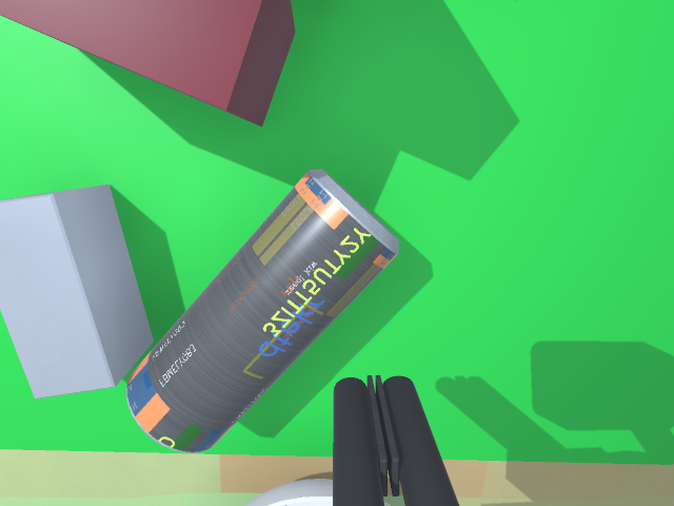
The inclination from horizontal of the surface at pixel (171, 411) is 10 deg.
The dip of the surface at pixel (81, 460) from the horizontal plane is 0 deg.
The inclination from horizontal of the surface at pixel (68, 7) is 0 deg.
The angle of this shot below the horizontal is 75 deg.
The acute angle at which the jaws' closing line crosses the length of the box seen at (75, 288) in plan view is 84 deg.
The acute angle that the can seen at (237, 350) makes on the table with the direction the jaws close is 46 deg.
